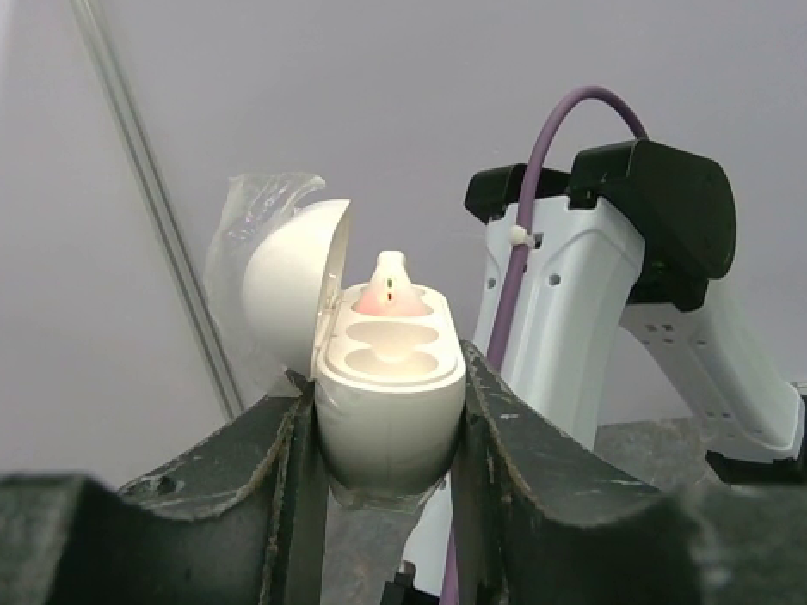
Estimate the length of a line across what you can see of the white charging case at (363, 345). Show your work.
Real size ≈ 5.6 cm
Edges: (297, 214), (434, 483)
Apparent size = sqrt((434 - 297)^2 + (483 - 214)^2) = 302 px
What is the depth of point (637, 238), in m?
0.316
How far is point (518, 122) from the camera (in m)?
0.815
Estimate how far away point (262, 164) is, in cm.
95.8
